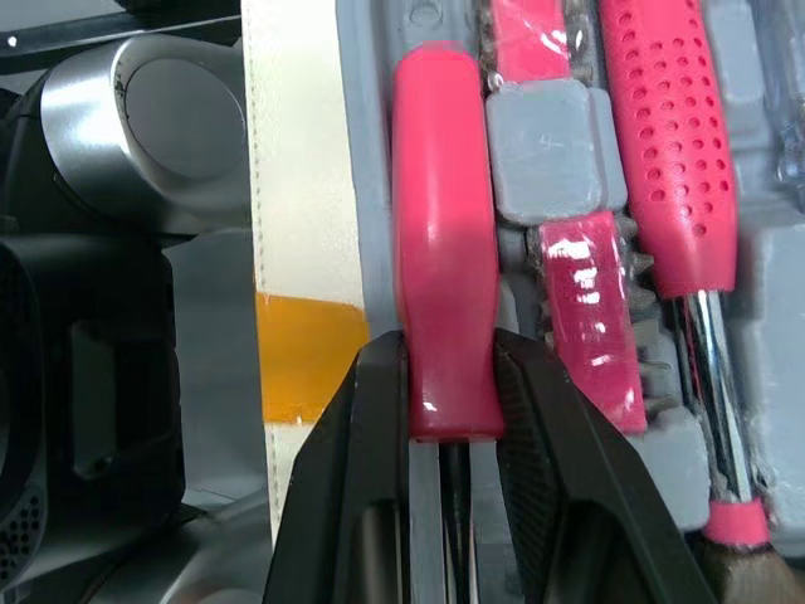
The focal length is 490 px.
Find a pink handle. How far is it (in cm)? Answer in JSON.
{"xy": [434, 189], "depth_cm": 9.5}
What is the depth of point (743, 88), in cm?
10.8
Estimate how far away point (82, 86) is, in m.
0.209
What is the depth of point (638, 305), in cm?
10.2
